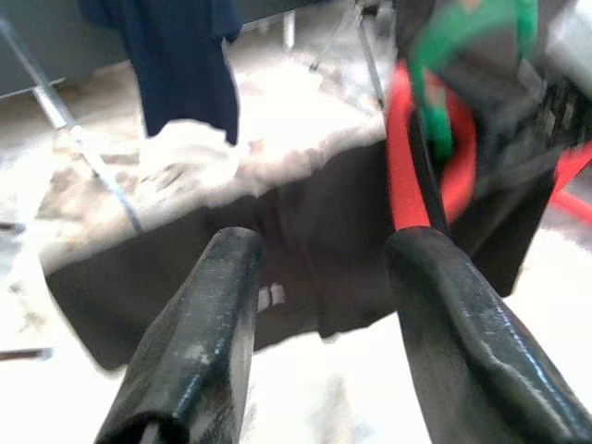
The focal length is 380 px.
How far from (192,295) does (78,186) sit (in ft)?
4.449

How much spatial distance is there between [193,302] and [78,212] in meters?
1.264

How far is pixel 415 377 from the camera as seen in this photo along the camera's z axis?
8.4 cm

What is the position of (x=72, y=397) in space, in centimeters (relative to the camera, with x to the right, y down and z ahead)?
(-50.1, 39.0, 81.5)

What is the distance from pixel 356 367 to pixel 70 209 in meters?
0.964

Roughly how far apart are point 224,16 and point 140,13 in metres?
0.206

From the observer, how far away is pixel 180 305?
0.063m

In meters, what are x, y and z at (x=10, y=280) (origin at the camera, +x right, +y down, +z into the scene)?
(-0.768, 0.160, 0.982)

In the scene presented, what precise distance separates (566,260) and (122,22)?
53.47 inches

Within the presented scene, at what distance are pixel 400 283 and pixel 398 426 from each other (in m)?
0.859

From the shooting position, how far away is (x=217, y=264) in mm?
75

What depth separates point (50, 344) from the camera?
0.874 metres

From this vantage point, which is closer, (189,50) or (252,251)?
(252,251)

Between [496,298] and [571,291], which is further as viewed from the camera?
[571,291]

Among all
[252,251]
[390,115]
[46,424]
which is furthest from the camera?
[46,424]

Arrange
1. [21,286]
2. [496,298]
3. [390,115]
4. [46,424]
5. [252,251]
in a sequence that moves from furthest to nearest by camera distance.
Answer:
[21,286], [46,424], [390,115], [252,251], [496,298]

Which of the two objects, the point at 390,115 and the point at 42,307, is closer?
the point at 390,115

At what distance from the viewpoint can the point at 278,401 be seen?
83.7 cm

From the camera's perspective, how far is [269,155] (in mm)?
1308

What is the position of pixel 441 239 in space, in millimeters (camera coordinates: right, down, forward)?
(33, 4, 86)

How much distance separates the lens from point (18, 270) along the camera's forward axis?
100.3cm

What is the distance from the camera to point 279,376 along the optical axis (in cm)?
86.5

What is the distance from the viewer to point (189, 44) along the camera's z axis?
3.035 feet
